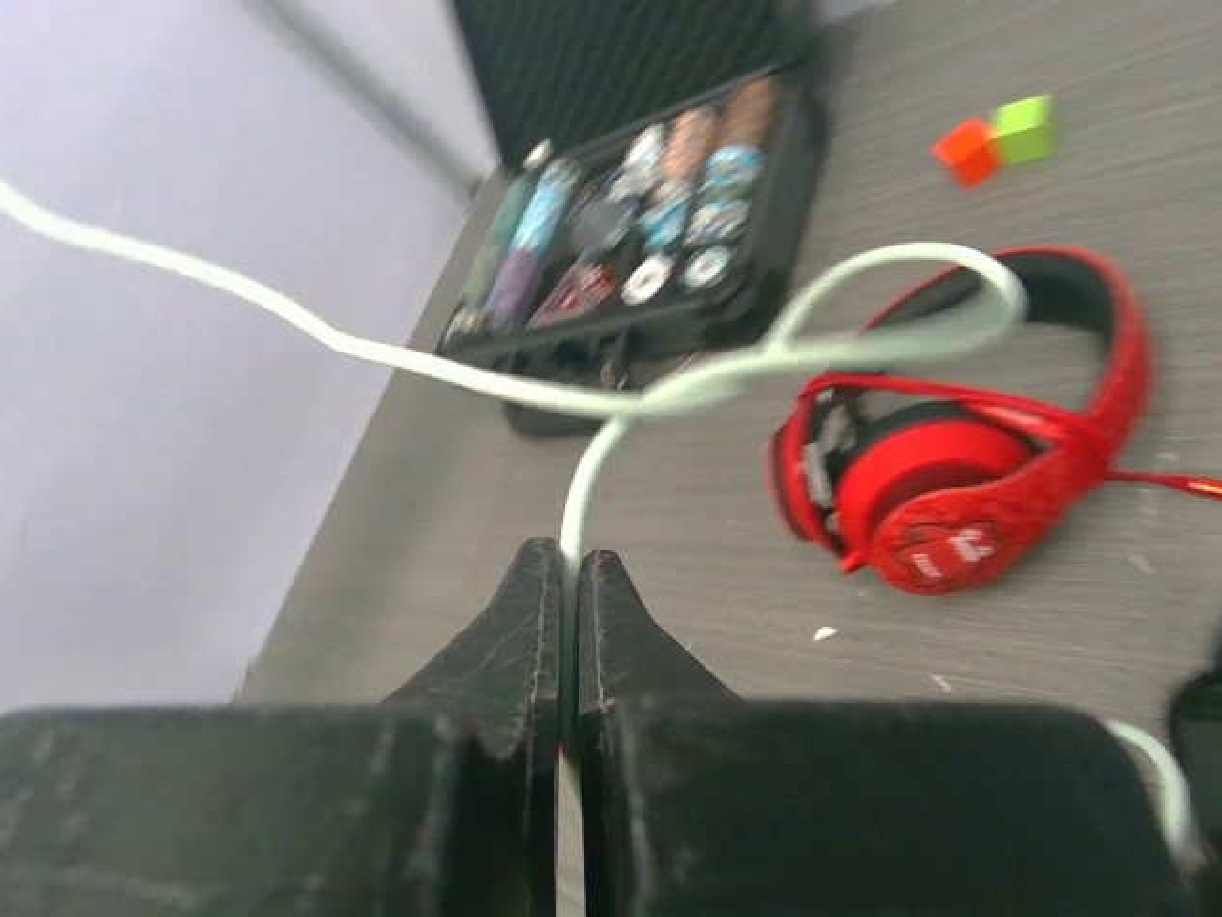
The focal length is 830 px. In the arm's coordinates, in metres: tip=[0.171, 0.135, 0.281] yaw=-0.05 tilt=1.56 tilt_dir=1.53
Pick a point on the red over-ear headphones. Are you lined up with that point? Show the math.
Red over-ear headphones: pixel (928, 488)
Spot straight below the gripper: (1049, 860)
Offset right in the image ≈ 0.018 m (measured parallel to the ground, though from here the point appears left of the landing spot)
Offset up in the image ≈ 0.126 m
Image right, in the arm's axes = (cos(yaw), sin(yaw)) = (cos(-0.05), sin(-0.05)) = (0.999, -0.050)
Image up, in the arm's axes = (-sin(yaw), cos(yaw)) = (0.050, 0.999)
Move = offset right × image right + offset up × image up = 0.018 × (0.999, -0.050) + 0.126 × (0.050, 0.999) = (0.024, 0.125) m
Target = tip + move = (0.171, 0.135) + (0.024, 0.125) = (0.195, 0.260) m
Distance to move = √(0.024² + 0.125²) = 0.127 m
Lined up (within 0.02 m)? 0.127 ≥ 0.02, so no
